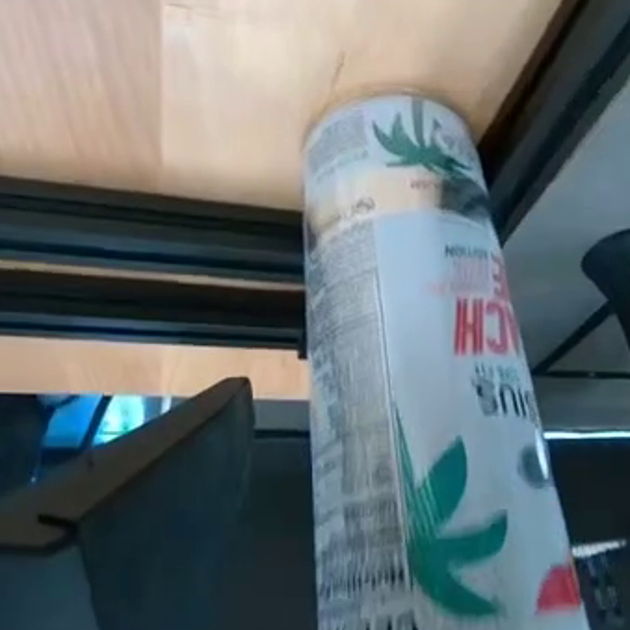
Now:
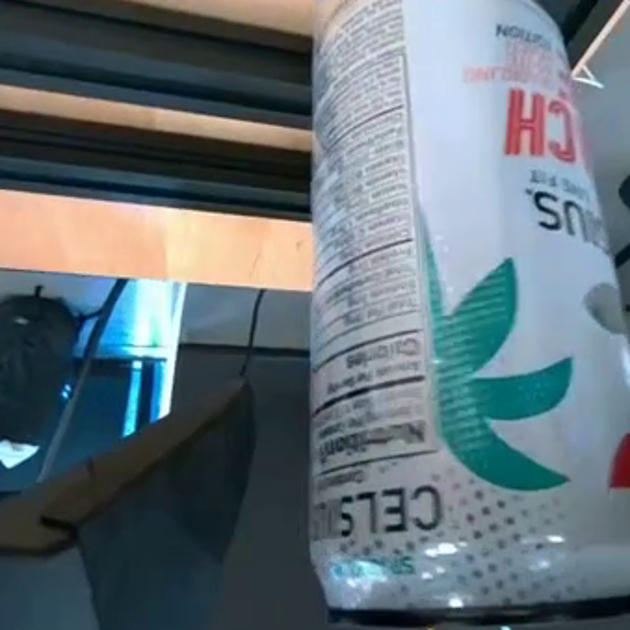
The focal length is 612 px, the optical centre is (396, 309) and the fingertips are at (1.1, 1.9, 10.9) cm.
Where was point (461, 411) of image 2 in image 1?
[430, 562]
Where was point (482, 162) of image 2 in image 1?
[437, 362]
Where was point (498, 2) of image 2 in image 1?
[447, 227]
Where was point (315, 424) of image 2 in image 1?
[319, 562]
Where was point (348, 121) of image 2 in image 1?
[337, 324]
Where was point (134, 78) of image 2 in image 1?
[138, 252]
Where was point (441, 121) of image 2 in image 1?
[407, 330]
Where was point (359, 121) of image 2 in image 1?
[346, 325]
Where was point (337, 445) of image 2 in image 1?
[338, 582]
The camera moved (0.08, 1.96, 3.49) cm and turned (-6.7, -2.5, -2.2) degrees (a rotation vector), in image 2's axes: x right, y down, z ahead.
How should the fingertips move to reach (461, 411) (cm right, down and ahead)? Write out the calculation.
Match in image 1: (430, 562)
Lens distortion: small
Corrected for the turn = (430, 562) rotated by (6.7, 2.5, 2.2) degrees = (447, 484)
Shift in y = 484 - 411 = 73 px
Pixels from centre = 484 - 309 = 175 px
Depth = (focal length * move down - pixels from centre * move ahead) / shift = (612 * 1.96 - 175 * 3.49) / 73 = (1199.52 - 610.75) / 73 = 588.77 / 73 = 8.1 cm
Right of the camera = (x - centre x) * depth / focal length = (461 - 396) * 8.1 / 612 = 0.9 cm
Down from the camera = (y - centre y) * depth / focal length = (411 - 309) * 8.1 / 612 = 1.3 cm
Offset = (right, down, depth) - fingertips = (0.9, 1.3, 8.1) - (1.1, 1.9, 10.9) = (-0.2, -0.6, -2.8) cm
Between the fingers? maybe
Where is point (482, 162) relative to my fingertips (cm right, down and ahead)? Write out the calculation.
Match in image 1: (437, 362)
Lens distortion: small
Corrected for the turn = (437, 362) rotated by (6.7, 2.5, 2.2) degrees = (463, 292)
Shift in y = 292 - 162 = 130 px
Pixels from centre = 292 - 309 = -17 px
Depth = (focal length * move down - pixels from centre * move ahead) / shift = (612 * 1.96 - (-17) * 3.49) / 130 = (1199.52 - (-59.33)) / 130 = 1258.85 / 130 = 9.7 cm
Right of the camera = (x - centre x) * depth / focal length = (482 - 396) * 9.7 / 612 = 1.4 cm
Down from the camera = (y - centre y) * depth / focal length = (162 - 309) * 9.7 / 612 = -2.3 cm
Offset = (right, down, depth) - fingertips = (1.4, -2.3, 9.7) - (1.1, 1.9, 10.9) = (0.3, -4.2, -1.2) cm
Between the fingers? no
